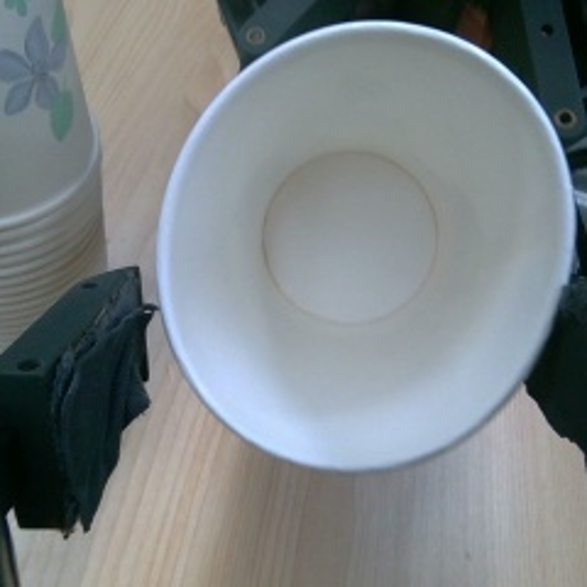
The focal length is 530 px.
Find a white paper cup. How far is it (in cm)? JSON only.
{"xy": [365, 238], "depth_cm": 13.2}
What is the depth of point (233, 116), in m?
0.088
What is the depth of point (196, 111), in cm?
33.0
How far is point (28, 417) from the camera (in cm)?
6.7
